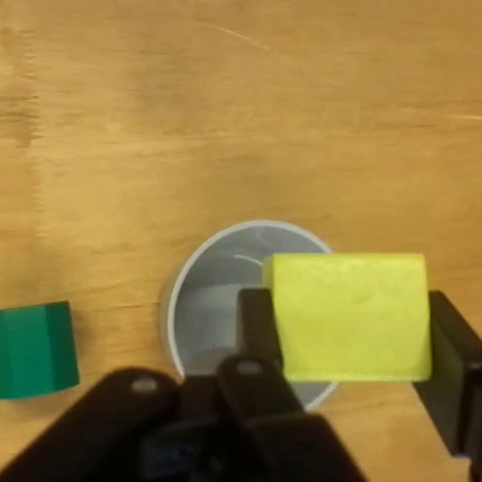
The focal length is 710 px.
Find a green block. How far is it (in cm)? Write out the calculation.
Location: (32, 353)
Edges: (25, 307), (36, 395)
Span in the image = sqrt((36 - 25)^2 + (395 - 307)^2) = 89 px
Physical span ≈ 3.8 cm
Depth = focal length * physical span / span in the image = 710 * 3.8 / 89 = 30.3 cm
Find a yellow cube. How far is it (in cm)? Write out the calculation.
Location: (348, 295)
Edges: (348, 254), (348, 380)
Span in the image = 380 - 254 = 126 px
Physical span ≈ 2.8 cm
Depth = focal length * physical span / span in the image = 710 * 2.8 / 126 = 15.8 cm
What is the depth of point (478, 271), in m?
0.397
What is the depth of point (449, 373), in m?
0.144
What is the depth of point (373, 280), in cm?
16.0
